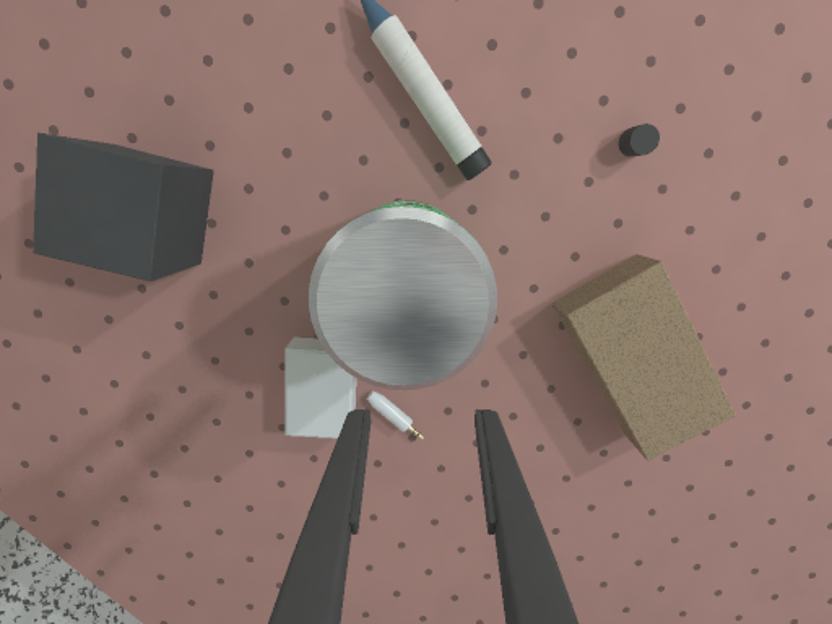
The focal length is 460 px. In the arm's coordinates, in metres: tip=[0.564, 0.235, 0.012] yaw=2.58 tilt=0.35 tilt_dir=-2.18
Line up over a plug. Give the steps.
Plug: pixel (392, 413)
Going straight down, the gripper lands at: (420, 360)
Gap right in the picture ≈ -0.018 m
Gap up in the picture ≈ -0.075 m
Picture right, in the arm's axes = (cos(yaw), sin(yaw)) = (cos(2.58), sin(2.58)) = (-0.846, 0.533)
Picture up, in the arm's axes = (-sin(yaw), cos(yaw)) = (-0.533, -0.846)
Move = gap right × picture right + gap up × picture up = -0.018 × (-0.846, 0.533) + (-0.075) × (-0.533, -0.846) = (0.055, 0.054) m
Goal = tip + move = (0.564, 0.235) + (0.055, 0.054) = (0.619, 0.289) m
Length of the move = √(0.055² + 0.054²) = 0.077 m
Lined up before moving (within 0.02 m)? 0.077 ≥ 0.02, so no
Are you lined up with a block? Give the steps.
Block: pixel (316, 390)
Going straight down, the gripper lands at: (420, 360)
Gap right in the picture ≈ -0.063 m
Gap up in the picture ≈ -0.052 m
Picture right, in the arm's axes = (cos(yaw), sin(yaw)) = (cos(2.58), sin(2.58)) = (-0.846, 0.533)
Picture up, in the arm's axes = (-sin(yaw), cos(yaw)) = (-0.533, -0.846)
Move = gap right × picture right + gap up × picture up = -0.063 × (-0.846, 0.533) + (-0.052) × (-0.533, -0.846) = (0.081, 0.010) m
Goal = tip + move = (0.564, 0.235) + (0.081, 0.010) = (0.645, 0.245) m
Length of the move = √(0.081² + 0.010²) = 0.082 m
Lined up (within 0.02 m)? 0.082 ≥ 0.02, so no
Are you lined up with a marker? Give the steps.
Marker: pixel (424, 90)
Going straight down, the gripper lands at: (420, 360)
Gap right in the picture ≈ 0.004 m
Gap up in the picture ≈ 0.116 m
Picture right, in the arm's axes = (cos(yaw), sin(yaw)) = (cos(2.58), sin(2.58)) = (-0.846, 0.533)
Picture up, in the arm's axes = (-sin(yaw), cos(yaw)) = (-0.533, -0.846)
Move = gap right × picture right + gap up × picture up = 0.004 × (-0.846, 0.533) + 0.116 × (-0.533, -0.846) = (-0.065, -0.096) m
Goal = tip + move = (0.564, 0.235) + (-0.065, -0.096) = (0.499, 0.139) m
Length of the move = √((-0.065)² + (-0.096)²) = 0.116 m
Lined up (within 0.02 m)? 0.116 ≥ 0.02, so no
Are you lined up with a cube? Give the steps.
Cube: pixel (119, 208)
Going straight down, the gripper lands at: (420, 360)
Gap right in the picture ≈ -0.143 m
Gap up in the picture ≈ 0.058 m
Picture right, in the arm's axes = (cos(yaw), sin(yaw)) = (cos(2.58), sin(2.58)) = (-0.846, 0.533)
Picture up, in the arm's axes = (-sin(yaw), cos(yaw)) = (-0.533, -0.846)
Move = gap right × picture right + gap up × picture up = -0.143 × (-0.846, 0.533) + 0.058 × (-0.533, -0.846) = (0.090, -0.125) m
Goal = tip + move = (0.564, 0.235) + (0.090, -0.125) = (0.654, 0.110) m
Length of the move = √(0.090² + (-0.125)²) = 0.154 m
Lined up (within 0.02 m)? 0.154 ≥ 0.02, so no
